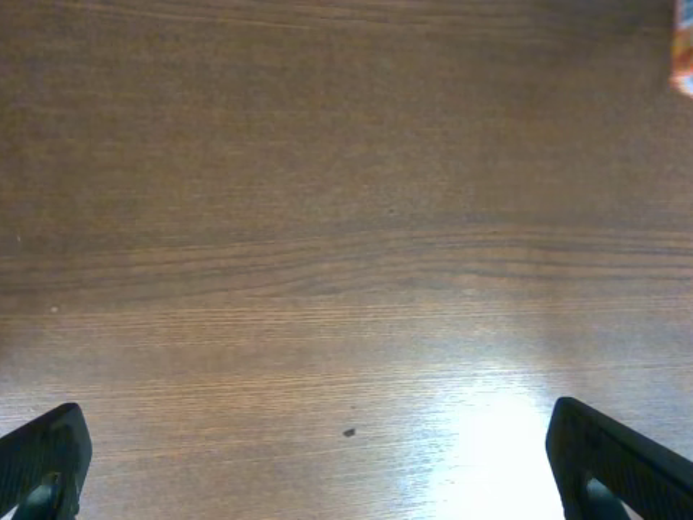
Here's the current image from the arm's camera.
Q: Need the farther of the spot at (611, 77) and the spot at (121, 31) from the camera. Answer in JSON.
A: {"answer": "spot at (611, 77)"}
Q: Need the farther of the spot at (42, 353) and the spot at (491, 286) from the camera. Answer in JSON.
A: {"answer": "spot at (491, 286)"}
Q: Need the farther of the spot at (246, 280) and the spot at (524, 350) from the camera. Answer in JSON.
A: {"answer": "spot at (524, 350)"}
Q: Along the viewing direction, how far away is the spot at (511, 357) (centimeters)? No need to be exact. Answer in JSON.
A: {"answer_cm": 35}
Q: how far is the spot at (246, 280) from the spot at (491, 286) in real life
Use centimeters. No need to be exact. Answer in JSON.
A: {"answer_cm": 17}
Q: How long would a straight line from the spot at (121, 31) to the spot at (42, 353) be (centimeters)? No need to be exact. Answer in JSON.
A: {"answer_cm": 20}
